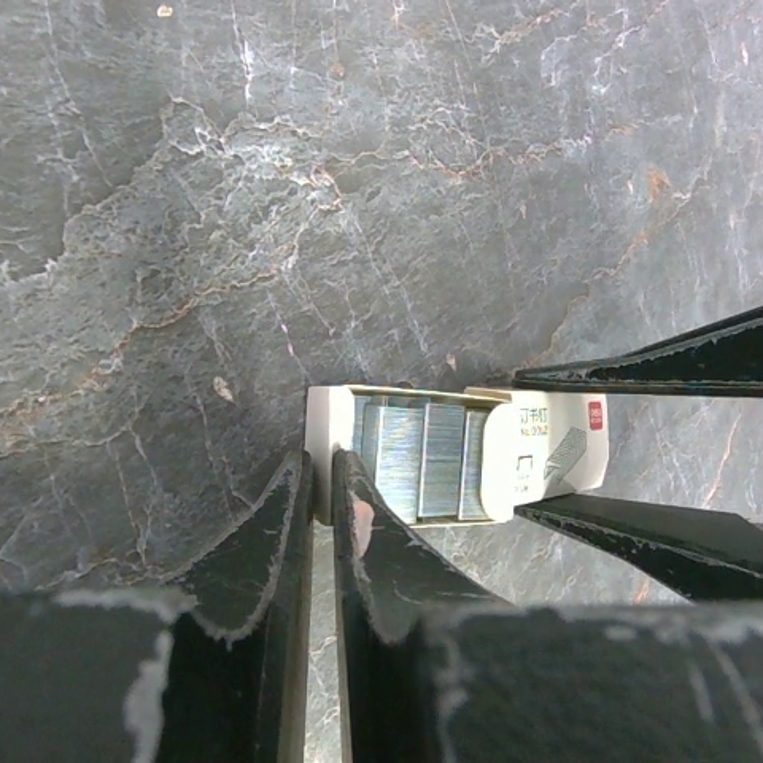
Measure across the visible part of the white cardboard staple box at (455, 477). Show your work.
True size ≈ 3.1 cm
Edge pixels: (455, 524), (457, 395)
Apparent size = √((457 − 455)² + (524 − 395)²) = 129 px
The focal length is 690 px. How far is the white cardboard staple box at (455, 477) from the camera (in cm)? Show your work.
Depth = focal length × true size ÷ apparent size = 690 × 3.1 ÷ 129 = 16.6 cm
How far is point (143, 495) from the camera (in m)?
0.131
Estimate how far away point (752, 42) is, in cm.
33.7
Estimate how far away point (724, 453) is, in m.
0.316
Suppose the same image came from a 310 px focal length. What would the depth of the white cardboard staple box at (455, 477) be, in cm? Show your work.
Depth = focal length × true size ÷ apparent size = 310 × 3.1 ÷ 129 = 7.4 cm
